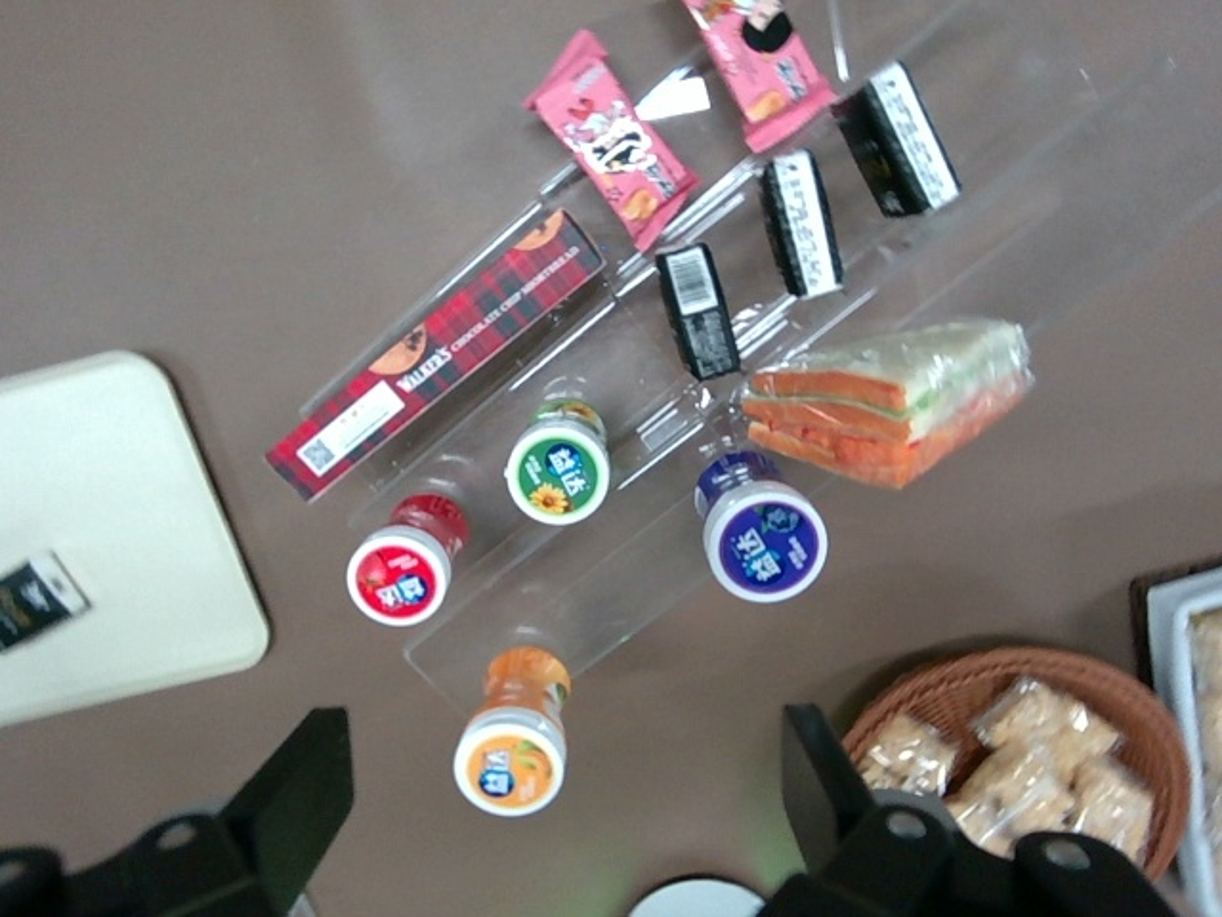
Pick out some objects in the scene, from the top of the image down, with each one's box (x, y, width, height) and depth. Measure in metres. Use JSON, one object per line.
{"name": "pink snack packet", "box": [684, 0, 152, 153], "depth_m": 0.434}
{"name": "clear plastic tray", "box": [351, 0, 871, 713], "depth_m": 0.509}
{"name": "pink snack packet", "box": [523, 31, 176, 221], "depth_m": 0.438}
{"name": "small black package", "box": [832, 61, 128, 155], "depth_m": 0.372}
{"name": "small black package", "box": [760, 149, 84, 149], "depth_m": 0.385}
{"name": "red plaid box", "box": [265, 210, 340, 291], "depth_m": 0.419}
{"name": "small black package", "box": [657, 243, 84, 137], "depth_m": 0.394}
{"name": "plastic wrapped snack", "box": [741, 319, 290, 168], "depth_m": 0.298}
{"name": "white tray", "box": [0, 352, 269, 374], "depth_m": 0.564}
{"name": "small black package", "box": [0, 552, 90, 99], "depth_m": 0.564}
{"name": "white tray", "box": [1148, 567, 74, 350], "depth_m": 0.557}
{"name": "brown wicker basket", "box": [844, 648, 346, 231], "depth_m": 0.593}
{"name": "plastic wrapped snack", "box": [976, 678, 145, 105], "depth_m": 0.569}
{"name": "plastic wrapped snack", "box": [861, 714, 96, 81], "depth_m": 0.574}
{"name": "plastic wrapped snack", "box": [960, 745, 115, 96], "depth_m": 0.562}
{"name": "plastic wrapped snack", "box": [1069, 757, 84, 108], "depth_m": 0.567}

